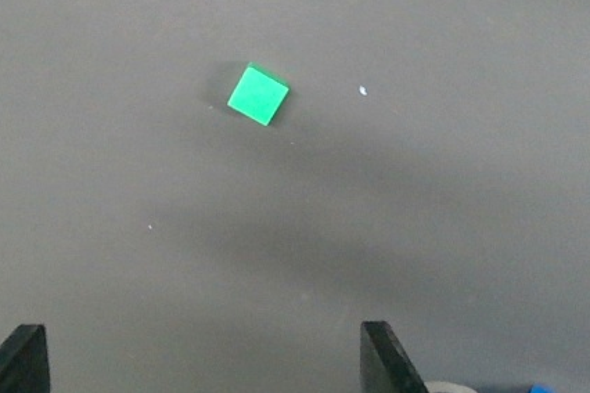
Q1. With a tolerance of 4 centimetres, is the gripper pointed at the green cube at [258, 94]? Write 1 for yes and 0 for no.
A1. 0

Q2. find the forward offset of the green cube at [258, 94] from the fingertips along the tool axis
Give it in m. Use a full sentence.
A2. In the pointing direction, the distance still to close between the jaws and the green cube at [258, 94] is 0.285 metres.

